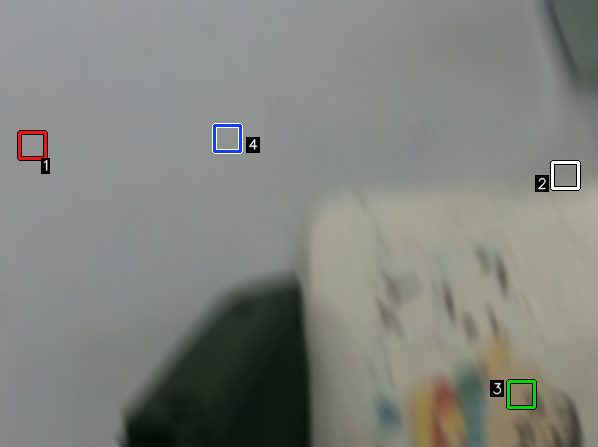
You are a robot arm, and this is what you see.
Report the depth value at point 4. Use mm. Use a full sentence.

The depth of point 4 is 127 mm.

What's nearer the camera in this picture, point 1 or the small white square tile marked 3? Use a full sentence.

Out of point 1 and the small white square tile marked 3, closest to the camera is the small white square tile marked 3.

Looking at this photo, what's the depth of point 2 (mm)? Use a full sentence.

The distance from the camera to point 2 is 113 mm.

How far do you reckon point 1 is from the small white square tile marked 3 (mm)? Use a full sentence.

A string stretched from point 1 to the small white square tile marked 3 would measure 90 mm.

